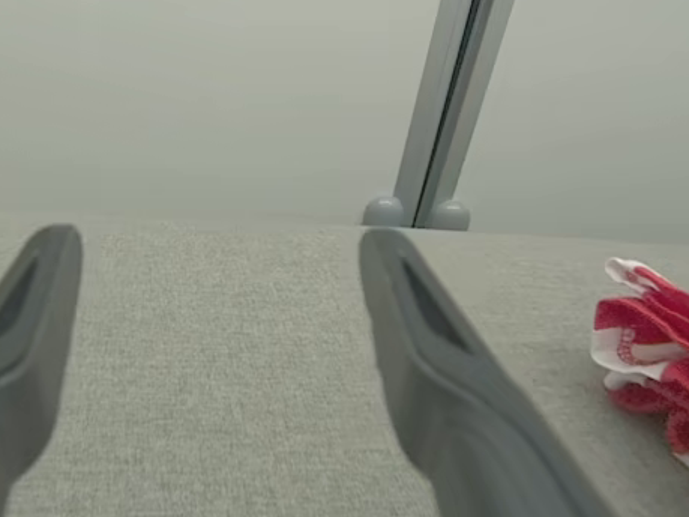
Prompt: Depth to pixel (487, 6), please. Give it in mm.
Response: About 678 millimetres

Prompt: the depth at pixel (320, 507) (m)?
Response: About 0.25 metres

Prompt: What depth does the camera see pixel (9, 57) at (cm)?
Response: About 61 centimetres

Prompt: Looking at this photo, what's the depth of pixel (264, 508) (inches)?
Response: About 10 inches

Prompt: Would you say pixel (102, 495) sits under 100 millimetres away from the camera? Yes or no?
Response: No

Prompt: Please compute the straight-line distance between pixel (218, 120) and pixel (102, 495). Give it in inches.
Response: About 19 inches

